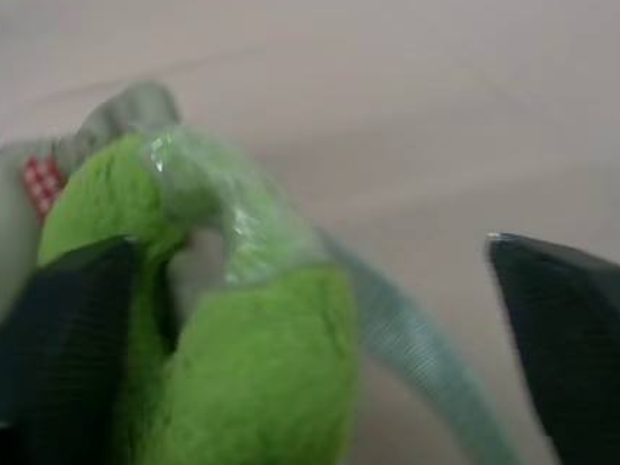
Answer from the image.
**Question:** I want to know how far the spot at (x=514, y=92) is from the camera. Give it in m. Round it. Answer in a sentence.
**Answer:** Relative to the camera, the spot at (x=514, y=92) sits at a depth of 0.33 m.

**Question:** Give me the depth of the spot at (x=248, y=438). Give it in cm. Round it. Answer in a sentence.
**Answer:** Measured from the camera, the spot at (x=248, y=438) is 7 cm away.

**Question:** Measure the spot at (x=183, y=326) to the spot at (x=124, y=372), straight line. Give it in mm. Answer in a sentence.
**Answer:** The spot at (x=183, y=326) and the spot at (x=124, y=372) are 13 mm apart.

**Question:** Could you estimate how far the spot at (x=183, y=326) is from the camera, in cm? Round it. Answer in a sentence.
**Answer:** The spot at (x=183, y=326) is at a depth of 9 cm.

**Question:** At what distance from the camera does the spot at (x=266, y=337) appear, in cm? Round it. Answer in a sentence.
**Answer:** The depth of the spot at (x=266, y=337) is 8 cm.

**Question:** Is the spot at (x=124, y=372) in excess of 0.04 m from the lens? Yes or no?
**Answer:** Yes

